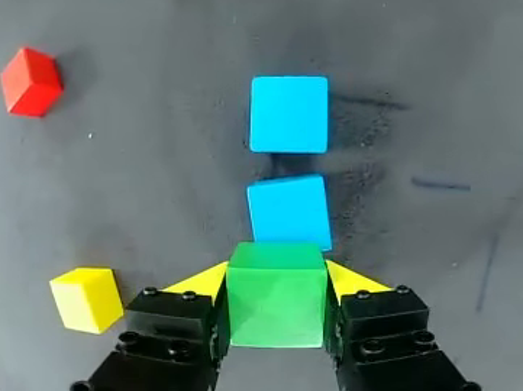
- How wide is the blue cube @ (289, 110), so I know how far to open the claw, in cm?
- 3.0 cm.
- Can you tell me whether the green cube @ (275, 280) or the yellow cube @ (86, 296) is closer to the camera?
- The green cube.
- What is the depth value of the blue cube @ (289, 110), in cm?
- 11.7 cm.
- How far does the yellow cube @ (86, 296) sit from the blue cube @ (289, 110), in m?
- 0.140 m.
